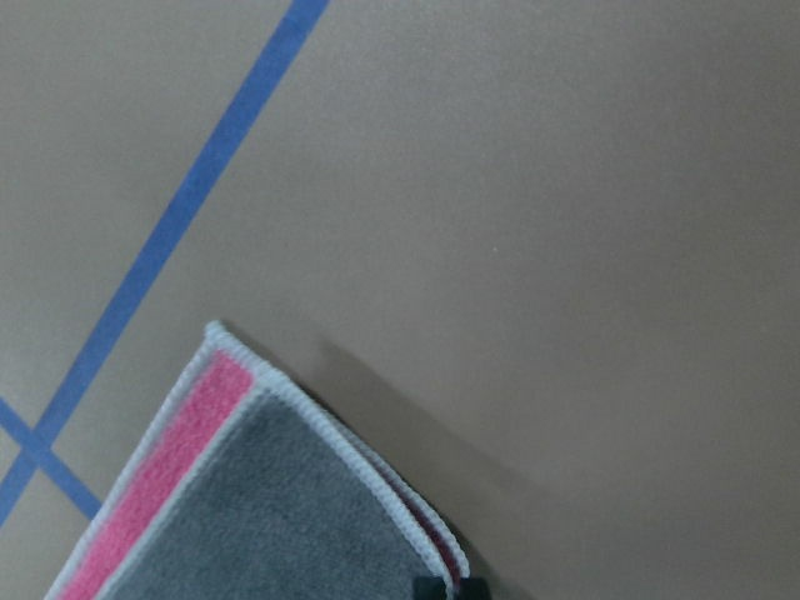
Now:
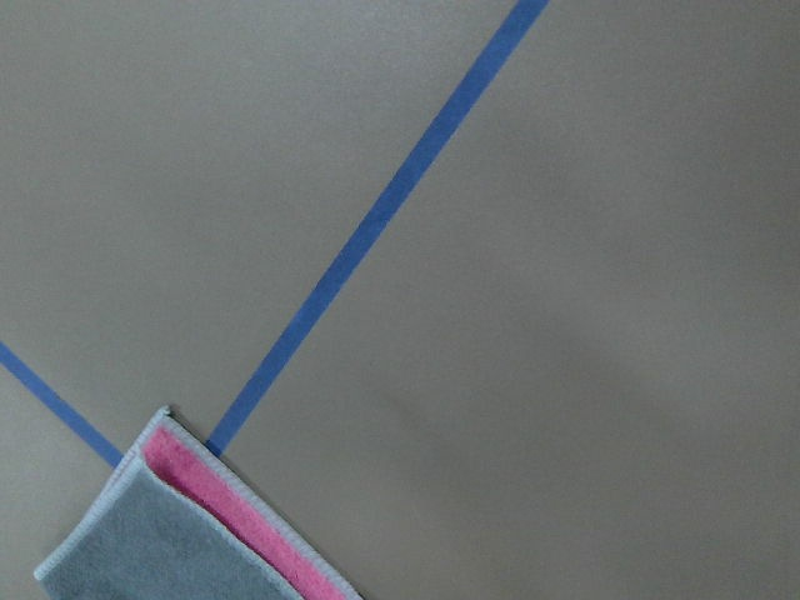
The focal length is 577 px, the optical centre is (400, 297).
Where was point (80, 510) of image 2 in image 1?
out of view
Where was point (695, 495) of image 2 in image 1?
[758, 437]
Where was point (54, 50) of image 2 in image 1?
out of view
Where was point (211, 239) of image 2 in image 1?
[80, 77]
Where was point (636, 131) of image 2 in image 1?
out of view
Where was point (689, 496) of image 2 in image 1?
[748, 439]
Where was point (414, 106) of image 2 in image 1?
out of view
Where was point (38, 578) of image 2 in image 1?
out of view
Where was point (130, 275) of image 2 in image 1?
out of view
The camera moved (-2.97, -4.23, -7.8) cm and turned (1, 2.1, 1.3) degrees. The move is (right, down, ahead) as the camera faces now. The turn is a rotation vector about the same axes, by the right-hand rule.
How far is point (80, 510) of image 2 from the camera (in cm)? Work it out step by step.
Match in image 1: out of view, so can't triangulate
Depth by eye ≈ 30.9 cm
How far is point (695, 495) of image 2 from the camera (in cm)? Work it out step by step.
Match in image 1: (758, 437)
Lens distortion: small
Without the rotation = (758, 437) rotated by (-1, -2.1, -1.3) degrees = (734, 437)
Parallax in y = 437 − 495 = -58 px
Pixels from centre = 437 − 297 = 140 px
Depth = (focal length × move down − pixels from centre × move ahead) / parallax = (577 × (-4.23) − 140 × (-7.8)) / (-58) = (-2440.71 − (-1092)) / (-58) = -1348.71 / (-58) = 23.3 cm
